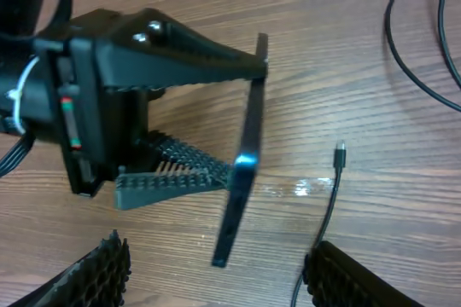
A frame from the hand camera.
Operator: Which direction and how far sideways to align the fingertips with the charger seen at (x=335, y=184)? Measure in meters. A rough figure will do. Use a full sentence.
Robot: Seen from the wrist camera, the charger seen at (x=335, y=184) is offset from the fingertips by 0.12 m right.
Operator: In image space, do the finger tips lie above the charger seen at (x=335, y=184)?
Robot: No.
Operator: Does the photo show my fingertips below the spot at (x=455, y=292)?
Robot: No.
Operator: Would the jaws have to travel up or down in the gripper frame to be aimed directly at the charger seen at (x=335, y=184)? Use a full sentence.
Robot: In the end effector's frame, pointing straight at the charger seen at (x=335, y=184) requires the gripper to move down.
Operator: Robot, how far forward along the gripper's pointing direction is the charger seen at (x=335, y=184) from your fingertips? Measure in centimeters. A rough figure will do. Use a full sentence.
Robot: Only counting the approach direction, the charger seen at (x=335, y=184) is forward of the fingertip plane by 19 cm.
